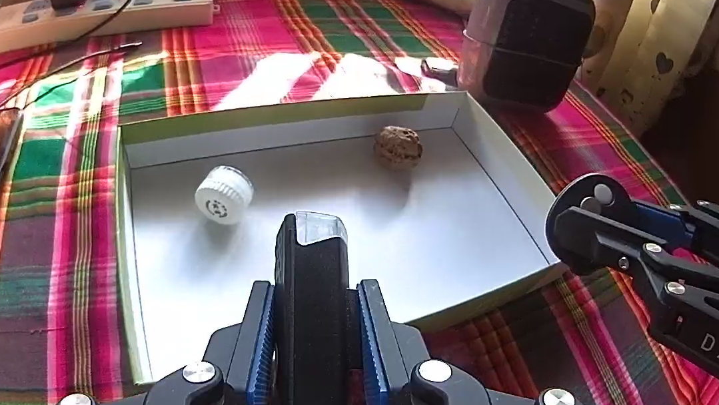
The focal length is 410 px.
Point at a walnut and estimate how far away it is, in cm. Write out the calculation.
Position in the image: (398, 148)
Endpoints: (374, 148), (422, 148)
Apparent size = 422 − 374 = 48 px
Actual size ≈ 3.0 cm
Depth = focal length × actual size / apparent size = 410 × 3.0 / 48 = 25.6 cm
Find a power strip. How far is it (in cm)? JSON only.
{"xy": [179, 3], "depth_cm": 35.3}
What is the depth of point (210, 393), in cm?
7.2
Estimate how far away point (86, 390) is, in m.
0.146
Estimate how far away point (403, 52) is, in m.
0.394
